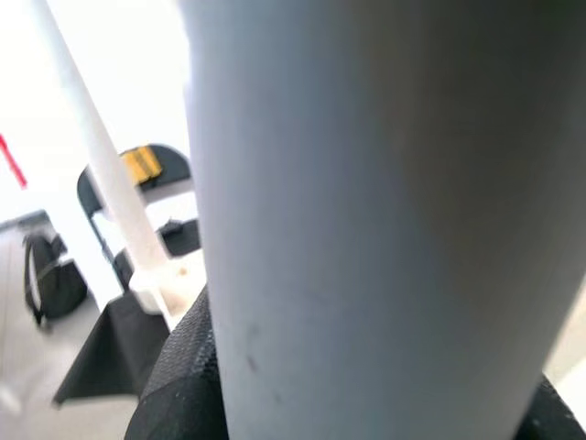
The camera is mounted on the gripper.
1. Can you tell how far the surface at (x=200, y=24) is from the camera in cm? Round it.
Close to 5 cm.
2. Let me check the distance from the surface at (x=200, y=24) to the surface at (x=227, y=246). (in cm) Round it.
I get 3 cm.
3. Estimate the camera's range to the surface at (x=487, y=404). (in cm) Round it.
Looks like 6 cm.
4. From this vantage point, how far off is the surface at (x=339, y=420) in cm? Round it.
Depth: 6 cm.
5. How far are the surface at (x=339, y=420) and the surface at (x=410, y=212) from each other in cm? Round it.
It's about 4 cm.
